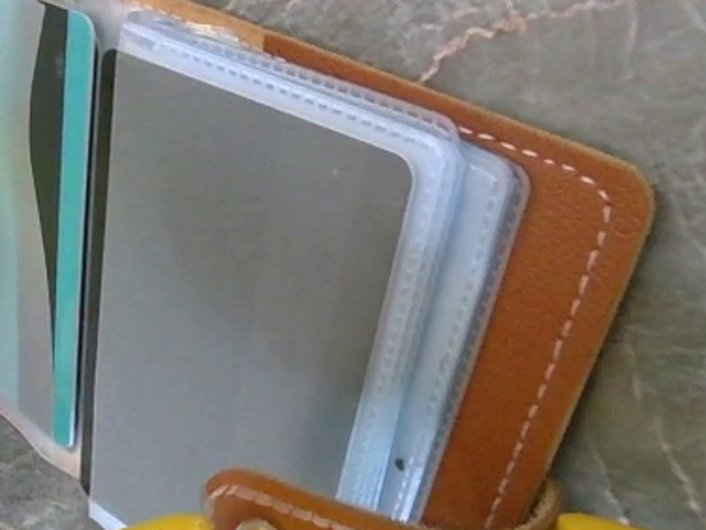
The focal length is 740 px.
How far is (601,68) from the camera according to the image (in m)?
0.081

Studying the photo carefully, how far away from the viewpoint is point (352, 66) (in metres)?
0.097

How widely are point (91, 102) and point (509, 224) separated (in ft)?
0.235

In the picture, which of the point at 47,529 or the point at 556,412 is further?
the point at 47,529

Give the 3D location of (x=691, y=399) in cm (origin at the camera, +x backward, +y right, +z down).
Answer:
(-8.2, 3.9, 1.5)

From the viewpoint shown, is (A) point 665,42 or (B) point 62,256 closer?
(A) point 665,42

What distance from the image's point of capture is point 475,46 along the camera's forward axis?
0.089 meters

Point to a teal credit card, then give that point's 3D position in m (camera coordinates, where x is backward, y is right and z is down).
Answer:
(70, 262), at (-0.131, -0.050, 0.000)

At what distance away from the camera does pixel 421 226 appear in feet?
0.287

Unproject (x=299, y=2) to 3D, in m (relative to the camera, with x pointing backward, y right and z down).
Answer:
(-0.104, -0.007, -0.037)

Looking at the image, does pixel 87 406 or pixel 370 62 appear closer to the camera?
pixel 370 62

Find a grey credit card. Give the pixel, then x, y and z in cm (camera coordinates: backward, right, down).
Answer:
(250, 316), at (-10.7, -1.5, 0.7)

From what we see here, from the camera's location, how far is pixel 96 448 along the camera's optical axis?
0.456 feet

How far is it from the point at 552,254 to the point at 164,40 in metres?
0.063

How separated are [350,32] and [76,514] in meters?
0.134

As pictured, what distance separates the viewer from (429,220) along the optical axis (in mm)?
87

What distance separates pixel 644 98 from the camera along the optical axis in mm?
79

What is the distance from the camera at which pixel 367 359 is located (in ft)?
0.316

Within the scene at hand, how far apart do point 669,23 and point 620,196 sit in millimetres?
19
